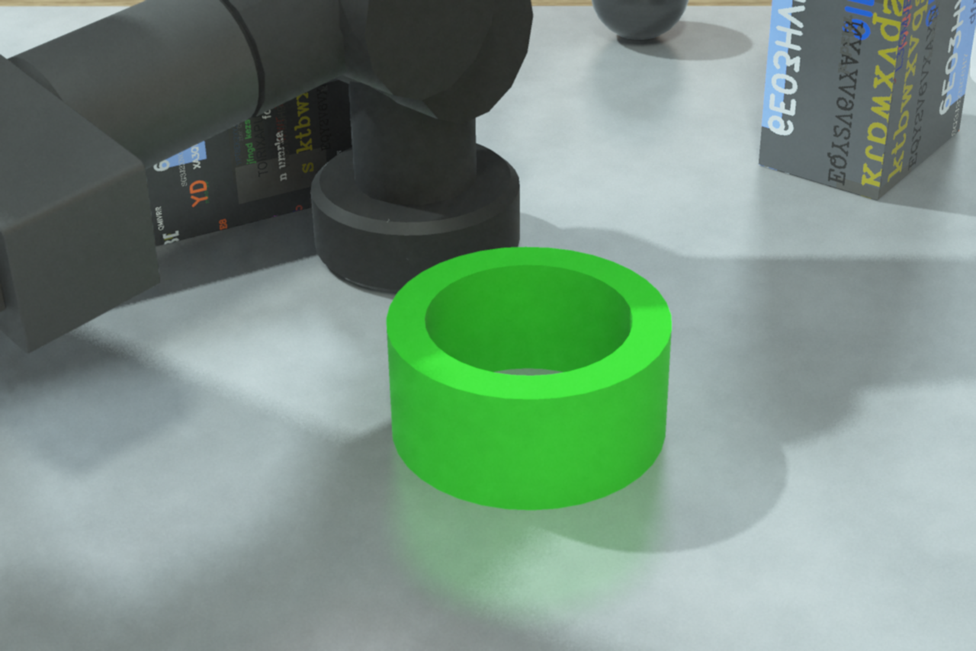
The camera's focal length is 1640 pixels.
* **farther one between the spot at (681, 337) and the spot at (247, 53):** the spot at (681, 337)
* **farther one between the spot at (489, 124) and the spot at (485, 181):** the spot at (489, 124)
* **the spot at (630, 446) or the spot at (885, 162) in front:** the spot at (630, 446)
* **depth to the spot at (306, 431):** 62.2 cm
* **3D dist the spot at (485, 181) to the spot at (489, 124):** 13.6 cm
